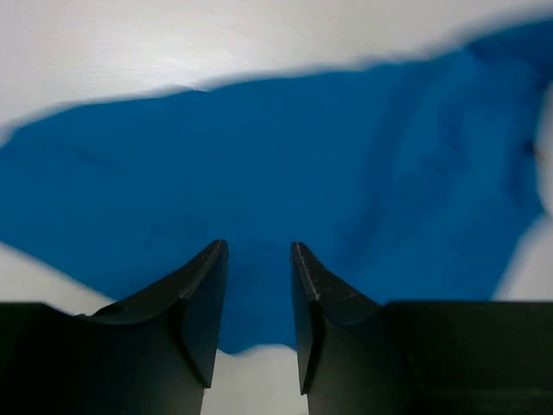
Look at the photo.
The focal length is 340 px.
### What distance is the point at (327,217) from the camera at in millimetres? Number only.
323

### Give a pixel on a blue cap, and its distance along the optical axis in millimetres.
Blue cap not found

### what depth is the blue cloth at (302,164) at
Answer in millimetres. Number only.
315

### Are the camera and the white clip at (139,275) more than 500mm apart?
White clip not visible

### Need depth of the point at (282,101) from the camera. Answer in millimetres. Number only.
303

